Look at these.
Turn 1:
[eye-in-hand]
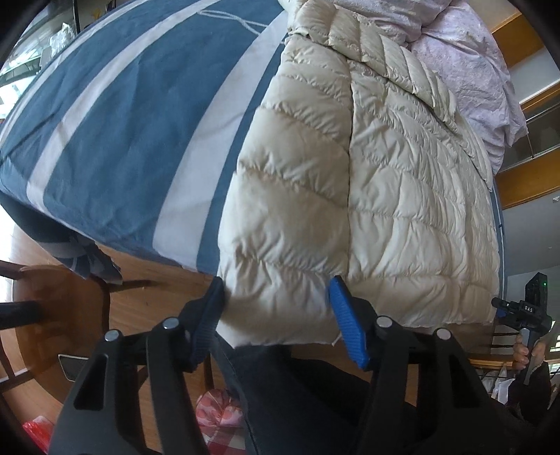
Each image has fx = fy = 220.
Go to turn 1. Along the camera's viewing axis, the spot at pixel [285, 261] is 11.3 cm out.
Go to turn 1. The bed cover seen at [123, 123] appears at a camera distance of 11.2 cm.
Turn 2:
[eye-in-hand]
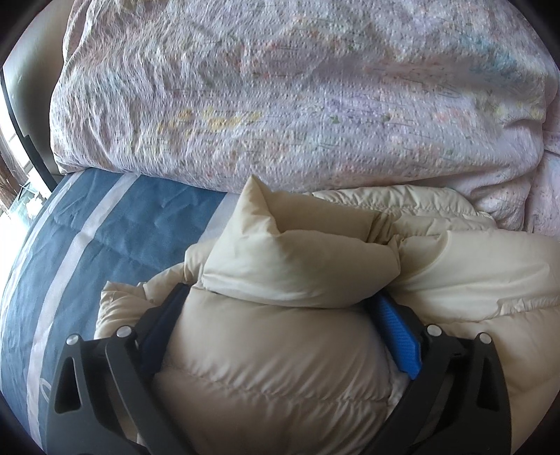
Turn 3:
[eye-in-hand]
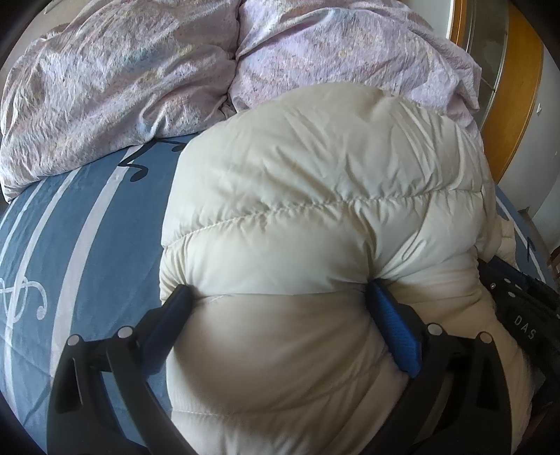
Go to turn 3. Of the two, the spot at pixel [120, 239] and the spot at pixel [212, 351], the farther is the spot at pixel [120, 239].
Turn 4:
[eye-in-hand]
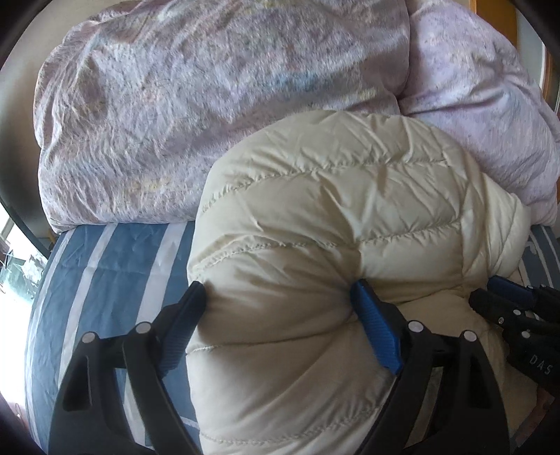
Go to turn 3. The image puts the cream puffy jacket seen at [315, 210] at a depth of 8.6 cm.
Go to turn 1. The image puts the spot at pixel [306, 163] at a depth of 12.6 cm.
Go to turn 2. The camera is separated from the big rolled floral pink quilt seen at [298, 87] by 11.0 cm.
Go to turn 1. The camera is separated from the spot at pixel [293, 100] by 13.2 cm.
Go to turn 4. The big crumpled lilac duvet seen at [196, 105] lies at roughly 18.2 cm from the camera.
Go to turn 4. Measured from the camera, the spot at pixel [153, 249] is 23.7 cm away.
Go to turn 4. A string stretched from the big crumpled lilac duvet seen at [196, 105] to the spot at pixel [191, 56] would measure 5.5 cm.
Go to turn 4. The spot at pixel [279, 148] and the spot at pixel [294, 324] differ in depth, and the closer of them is the spot at pixel [294, 324].
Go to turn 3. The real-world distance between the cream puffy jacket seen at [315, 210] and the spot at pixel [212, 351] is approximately 7.2 cm.
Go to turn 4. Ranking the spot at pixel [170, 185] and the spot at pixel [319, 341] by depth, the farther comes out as the spot at pixel [170, 185].
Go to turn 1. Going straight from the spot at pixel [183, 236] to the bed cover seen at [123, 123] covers 10.1 cm.
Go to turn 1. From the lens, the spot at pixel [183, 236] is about 11.5 cm away.
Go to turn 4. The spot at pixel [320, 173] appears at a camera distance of 11.3 cm.
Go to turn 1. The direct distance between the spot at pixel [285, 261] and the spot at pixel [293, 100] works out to 10.9 cm.
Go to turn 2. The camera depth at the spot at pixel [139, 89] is 11.5 cm.
